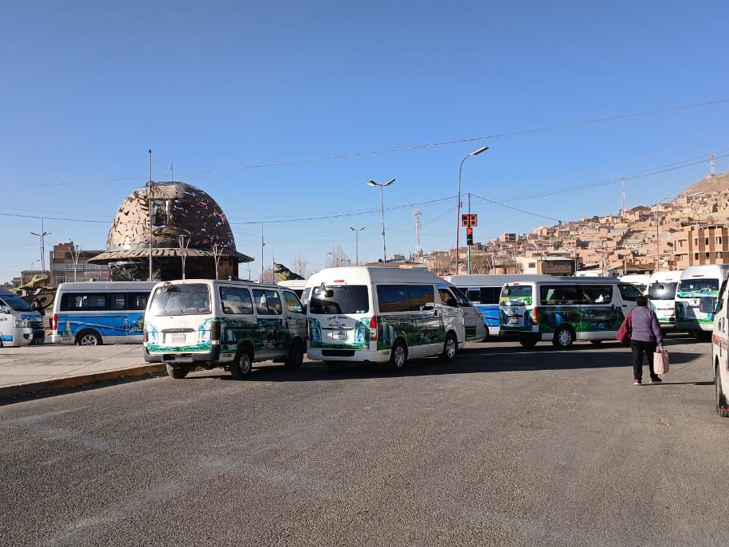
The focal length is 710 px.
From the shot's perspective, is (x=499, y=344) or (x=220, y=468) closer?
(x=220, y=468)

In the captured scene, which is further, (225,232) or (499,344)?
(225,232)

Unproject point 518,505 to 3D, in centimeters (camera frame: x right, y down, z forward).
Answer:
(117, 177, 546)

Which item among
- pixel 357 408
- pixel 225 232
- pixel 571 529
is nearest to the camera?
pixel 571 529

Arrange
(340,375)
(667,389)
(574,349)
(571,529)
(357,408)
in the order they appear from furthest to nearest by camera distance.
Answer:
(574,349), (340,375), (667,389), (357,408), (571,529)

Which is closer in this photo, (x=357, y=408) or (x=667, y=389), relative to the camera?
(x=357, y=408)

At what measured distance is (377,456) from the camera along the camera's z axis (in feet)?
23.4

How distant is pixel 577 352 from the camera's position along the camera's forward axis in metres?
20.6

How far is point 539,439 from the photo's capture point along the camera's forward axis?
7991 mm

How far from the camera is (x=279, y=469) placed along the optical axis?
6.61 meters

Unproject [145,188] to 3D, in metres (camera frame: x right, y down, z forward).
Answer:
(-21.62, -8.36, 69.65)

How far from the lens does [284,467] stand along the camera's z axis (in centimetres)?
667

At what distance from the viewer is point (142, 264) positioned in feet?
221

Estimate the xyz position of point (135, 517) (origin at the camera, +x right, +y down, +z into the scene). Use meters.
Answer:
(-1.66, 1.77, 5.10)

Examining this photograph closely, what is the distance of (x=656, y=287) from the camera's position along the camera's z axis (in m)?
27.6

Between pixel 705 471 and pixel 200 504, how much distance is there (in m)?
4.53

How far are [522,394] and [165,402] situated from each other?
18.9 feet

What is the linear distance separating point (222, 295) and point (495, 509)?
9.72 meters

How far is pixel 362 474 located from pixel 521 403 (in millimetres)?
4989

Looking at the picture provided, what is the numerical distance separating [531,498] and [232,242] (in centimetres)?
6900

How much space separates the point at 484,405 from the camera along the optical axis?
10.6m

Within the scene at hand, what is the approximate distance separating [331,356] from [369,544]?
11011 millimetres

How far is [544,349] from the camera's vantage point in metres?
22.3
